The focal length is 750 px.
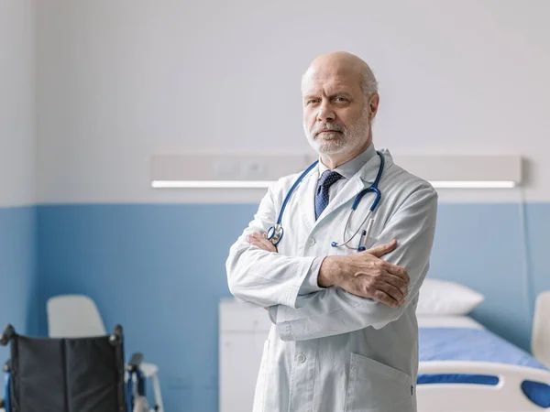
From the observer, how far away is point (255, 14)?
13.8 ft

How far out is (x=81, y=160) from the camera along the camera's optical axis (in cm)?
413

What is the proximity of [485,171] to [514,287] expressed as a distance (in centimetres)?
70

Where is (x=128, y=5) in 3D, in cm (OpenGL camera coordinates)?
(-80, 111, -414)

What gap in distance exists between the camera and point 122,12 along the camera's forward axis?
4.14 meters

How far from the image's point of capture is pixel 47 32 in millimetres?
4109

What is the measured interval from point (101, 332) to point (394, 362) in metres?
2.66

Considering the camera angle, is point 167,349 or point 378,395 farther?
point 167,349

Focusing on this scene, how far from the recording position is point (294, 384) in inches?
70.0

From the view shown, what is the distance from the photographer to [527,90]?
4.30 metres

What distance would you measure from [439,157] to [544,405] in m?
1.74

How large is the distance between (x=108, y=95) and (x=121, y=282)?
3.39ft

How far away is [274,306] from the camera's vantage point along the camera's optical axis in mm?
1812

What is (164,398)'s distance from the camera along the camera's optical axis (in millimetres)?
4195

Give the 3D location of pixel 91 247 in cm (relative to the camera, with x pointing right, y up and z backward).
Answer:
(-101, -23, -416)

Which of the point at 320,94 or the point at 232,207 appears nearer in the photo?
the point at 320,94

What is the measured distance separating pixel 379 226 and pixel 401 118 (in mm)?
2543

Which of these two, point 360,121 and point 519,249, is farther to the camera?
point 519,249

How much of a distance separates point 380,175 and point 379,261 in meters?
0.29

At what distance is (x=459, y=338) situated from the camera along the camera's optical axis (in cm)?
344

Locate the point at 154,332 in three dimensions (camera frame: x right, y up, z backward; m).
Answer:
(-0.67, -0.71, -4.20)
